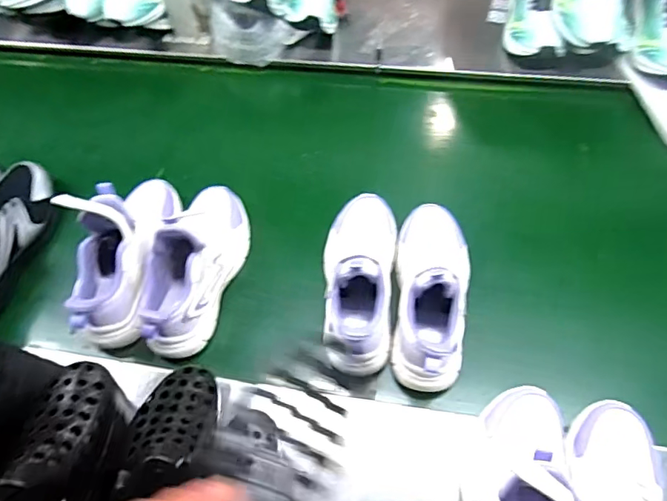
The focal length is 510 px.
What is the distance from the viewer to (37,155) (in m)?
0.854

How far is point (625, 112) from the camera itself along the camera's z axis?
80.7 centimetres

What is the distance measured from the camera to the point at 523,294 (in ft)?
2.658

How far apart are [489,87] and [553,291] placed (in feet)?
1.201

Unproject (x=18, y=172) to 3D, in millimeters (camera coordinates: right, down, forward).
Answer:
(-482, -120, 787)

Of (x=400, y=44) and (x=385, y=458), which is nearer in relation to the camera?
(x=385, y=458)

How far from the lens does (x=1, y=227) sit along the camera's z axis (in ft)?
2.341

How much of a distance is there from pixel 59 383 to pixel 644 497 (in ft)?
1.807

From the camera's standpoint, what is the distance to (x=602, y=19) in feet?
2.459

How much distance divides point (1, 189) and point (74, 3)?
1.178 ft

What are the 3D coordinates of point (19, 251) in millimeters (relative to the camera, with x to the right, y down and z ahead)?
(-446, 2, 731)

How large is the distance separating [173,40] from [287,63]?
0.729ft

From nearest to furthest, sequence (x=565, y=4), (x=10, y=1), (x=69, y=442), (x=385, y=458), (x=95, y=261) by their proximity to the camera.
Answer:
(x=69, y=442) → (x=385, y=458) → (x=95, y=261) → (x=565, y=4) → (x=10, y=1)

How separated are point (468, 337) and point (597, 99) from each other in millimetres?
438

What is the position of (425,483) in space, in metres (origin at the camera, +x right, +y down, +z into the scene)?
(0.099, 0.250, 0.552)

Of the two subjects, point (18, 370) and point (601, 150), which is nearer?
point (18, 370)

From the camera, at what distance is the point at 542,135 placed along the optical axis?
847mm

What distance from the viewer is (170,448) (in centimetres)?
42.6

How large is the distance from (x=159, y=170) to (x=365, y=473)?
1.849ft

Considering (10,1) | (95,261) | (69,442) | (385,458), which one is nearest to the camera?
(69,442)

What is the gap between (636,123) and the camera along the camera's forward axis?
31.41 inches

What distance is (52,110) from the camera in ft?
3.027

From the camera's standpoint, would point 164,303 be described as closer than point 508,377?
Yes
